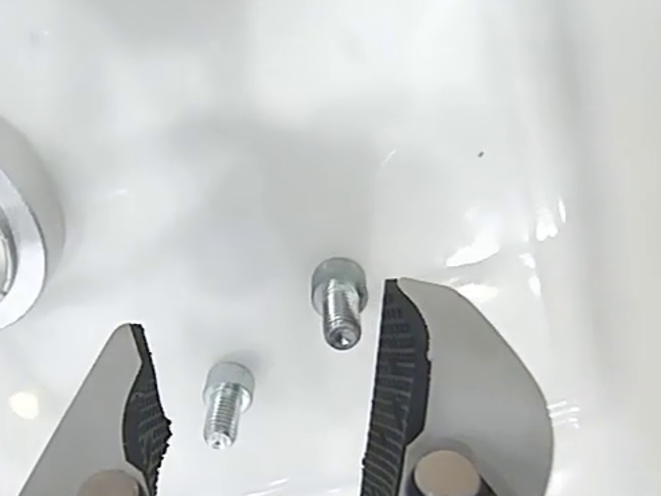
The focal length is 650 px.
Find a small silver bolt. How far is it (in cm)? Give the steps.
Pixel: (227, 394)
Edge pixels: (213, 448), (236, 363)
Size in pixels = √((236 - 213)² + (448 - 363)²) = 88 px
Real size ≈ 2.3 cm
Distance = focal length × real size / size in pixels = 650 × 2.3 / 88 = 17.0 cm
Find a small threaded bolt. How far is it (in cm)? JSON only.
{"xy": [341, 286], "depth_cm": 14.3}
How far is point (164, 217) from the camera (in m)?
0.138
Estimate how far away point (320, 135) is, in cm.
12.6
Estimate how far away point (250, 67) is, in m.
0.118
